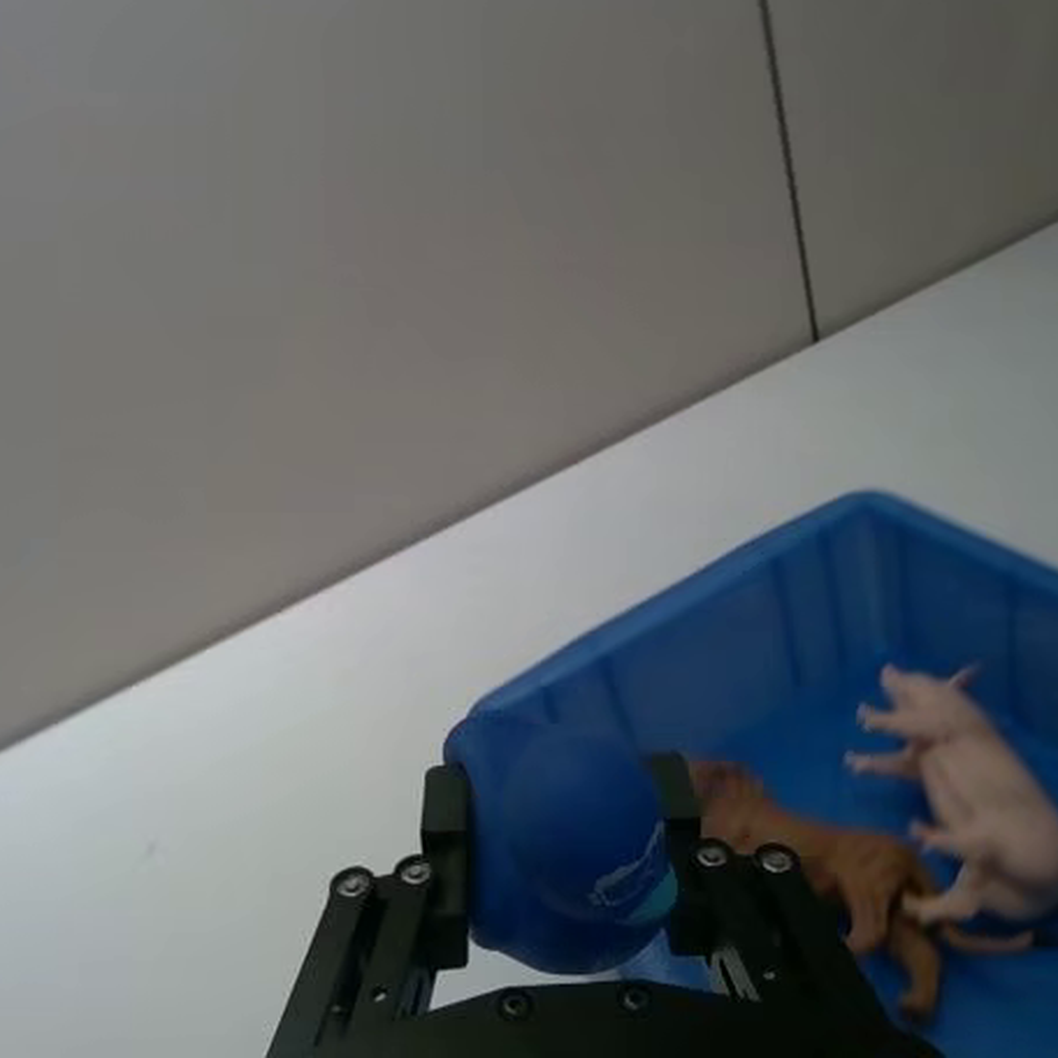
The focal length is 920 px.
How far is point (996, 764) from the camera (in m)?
0.268
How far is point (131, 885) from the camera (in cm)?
37.1
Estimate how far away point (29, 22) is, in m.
0.406
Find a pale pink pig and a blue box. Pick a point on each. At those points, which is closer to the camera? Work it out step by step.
Pale pink pig: at (1001, 824), depth ~ 25.0 cm
Blue box: at (748, 664), depth ~ 33.6 cm
Comparison: 25.0 < 33.6
Closer: pale pink pig
